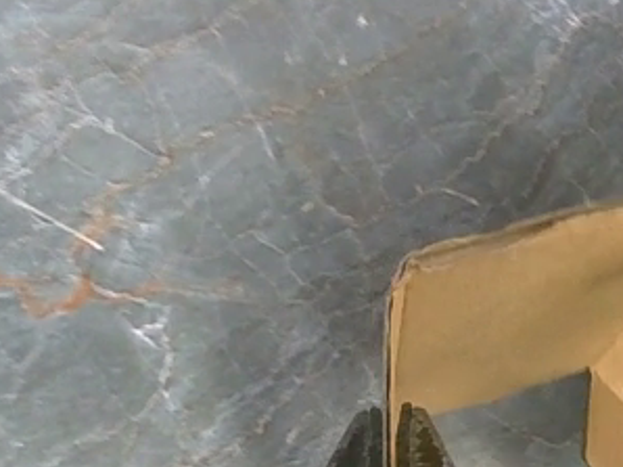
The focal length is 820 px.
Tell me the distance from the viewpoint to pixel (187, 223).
211 mm.
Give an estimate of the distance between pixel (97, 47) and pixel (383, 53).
74 mm.
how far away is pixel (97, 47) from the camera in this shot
221 mm.
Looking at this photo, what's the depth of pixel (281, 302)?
208 mm.
